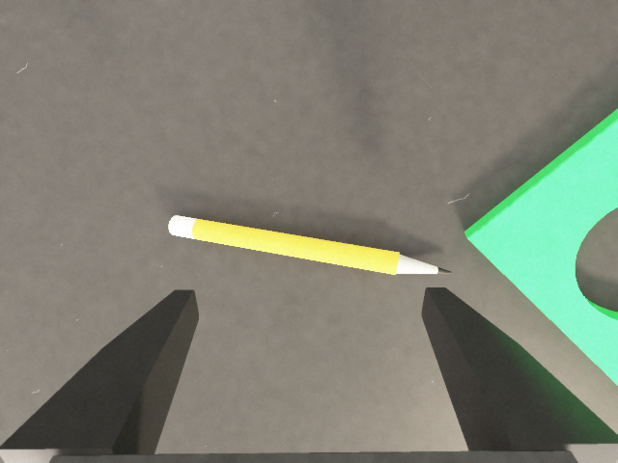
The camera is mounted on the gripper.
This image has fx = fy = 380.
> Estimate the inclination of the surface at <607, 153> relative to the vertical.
90°.
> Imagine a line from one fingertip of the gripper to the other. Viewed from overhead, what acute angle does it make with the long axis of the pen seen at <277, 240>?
5°.
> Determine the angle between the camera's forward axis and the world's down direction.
23°.
